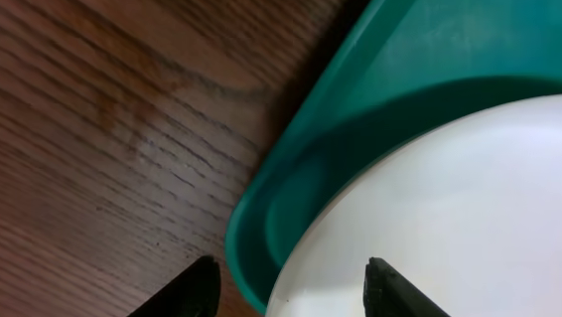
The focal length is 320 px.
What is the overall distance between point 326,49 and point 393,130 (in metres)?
0.037

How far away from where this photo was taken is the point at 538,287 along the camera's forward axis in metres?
0.135

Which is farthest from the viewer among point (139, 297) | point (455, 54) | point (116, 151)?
point (139, 297)

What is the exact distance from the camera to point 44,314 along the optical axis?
0.534 feet

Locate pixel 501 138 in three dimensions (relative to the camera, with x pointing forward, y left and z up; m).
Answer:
(0.107, -0.076, 0.007)

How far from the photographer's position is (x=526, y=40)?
0.333ft

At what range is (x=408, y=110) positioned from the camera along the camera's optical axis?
0.111 m

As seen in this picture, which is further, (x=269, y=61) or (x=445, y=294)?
(x=445, y=294)

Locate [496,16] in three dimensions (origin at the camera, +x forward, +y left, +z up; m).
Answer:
(0.099, -0.069, 0.045)

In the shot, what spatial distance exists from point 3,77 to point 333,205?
125mm

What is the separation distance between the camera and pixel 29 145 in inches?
5.01

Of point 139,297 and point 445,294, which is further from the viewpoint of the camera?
point 139,297

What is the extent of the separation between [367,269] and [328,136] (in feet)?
0.157

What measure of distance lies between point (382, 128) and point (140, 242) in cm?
11.2

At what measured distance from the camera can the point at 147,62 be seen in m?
0.112

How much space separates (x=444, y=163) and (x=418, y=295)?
0.185 feet

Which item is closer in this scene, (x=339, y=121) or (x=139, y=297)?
(x=339, y=121)

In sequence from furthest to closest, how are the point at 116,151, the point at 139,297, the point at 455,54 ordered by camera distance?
the point at 139,297 → the point at 116,151 → the point at 455,54

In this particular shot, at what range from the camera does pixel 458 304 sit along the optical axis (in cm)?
13.5

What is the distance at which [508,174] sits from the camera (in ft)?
0.370

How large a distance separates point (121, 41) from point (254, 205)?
74 millimetres

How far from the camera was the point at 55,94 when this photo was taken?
4.66 inches

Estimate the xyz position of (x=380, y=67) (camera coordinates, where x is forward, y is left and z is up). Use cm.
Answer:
(10.7, -3.3, 3.1)
